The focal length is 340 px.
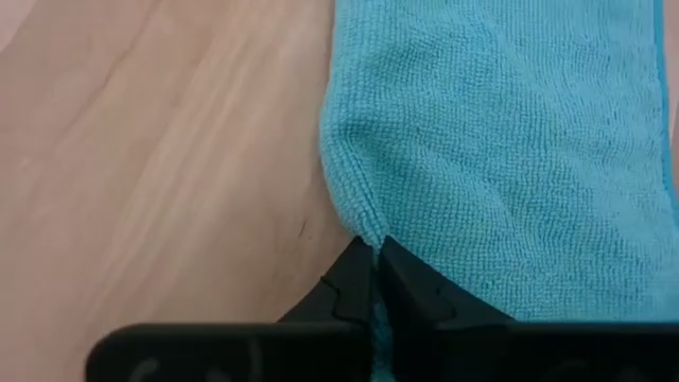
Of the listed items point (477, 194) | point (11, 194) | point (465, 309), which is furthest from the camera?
point (477, 194)

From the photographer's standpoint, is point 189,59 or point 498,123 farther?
point 498,123

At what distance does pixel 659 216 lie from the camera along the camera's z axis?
4.88 inches

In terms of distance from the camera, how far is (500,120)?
11.5cm

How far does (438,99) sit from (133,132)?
90mm

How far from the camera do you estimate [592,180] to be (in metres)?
0.118

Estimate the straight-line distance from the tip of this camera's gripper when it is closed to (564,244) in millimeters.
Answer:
64

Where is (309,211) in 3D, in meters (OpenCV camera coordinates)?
(-0.009, 0.005, 0.096)

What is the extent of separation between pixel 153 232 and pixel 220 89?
4.3cm

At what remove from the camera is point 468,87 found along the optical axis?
11.5 cm

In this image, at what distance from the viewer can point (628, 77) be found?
0.425ft

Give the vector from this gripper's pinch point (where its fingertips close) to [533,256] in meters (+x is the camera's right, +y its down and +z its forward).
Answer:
(0.051, 0.001, 0.000)

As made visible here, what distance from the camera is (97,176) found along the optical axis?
0.087 metres

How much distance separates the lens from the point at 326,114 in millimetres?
99

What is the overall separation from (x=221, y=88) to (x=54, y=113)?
4.1cm

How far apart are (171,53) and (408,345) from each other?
0.315 ft

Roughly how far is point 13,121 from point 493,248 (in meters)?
0.135

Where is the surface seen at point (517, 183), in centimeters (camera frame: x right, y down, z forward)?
(5.8, -0.4, 11.3)

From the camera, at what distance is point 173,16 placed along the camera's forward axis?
0.311ft

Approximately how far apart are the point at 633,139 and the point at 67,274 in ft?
0.606

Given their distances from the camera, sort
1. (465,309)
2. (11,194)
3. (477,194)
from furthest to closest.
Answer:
(477,194) > (11,194) > (465,309)

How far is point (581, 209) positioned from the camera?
0.377 feet

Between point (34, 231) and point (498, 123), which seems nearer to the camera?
point (34, 231)

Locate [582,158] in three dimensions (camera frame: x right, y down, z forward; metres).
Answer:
(0.084, -0.012, 0.119)

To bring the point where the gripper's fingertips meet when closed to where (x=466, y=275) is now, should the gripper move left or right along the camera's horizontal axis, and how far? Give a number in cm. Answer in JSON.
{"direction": "right", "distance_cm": 2.7}

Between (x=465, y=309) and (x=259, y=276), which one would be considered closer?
(x=465, y=309)

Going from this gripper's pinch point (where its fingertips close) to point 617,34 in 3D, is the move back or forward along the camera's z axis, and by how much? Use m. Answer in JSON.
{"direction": "forward", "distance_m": 0.021}
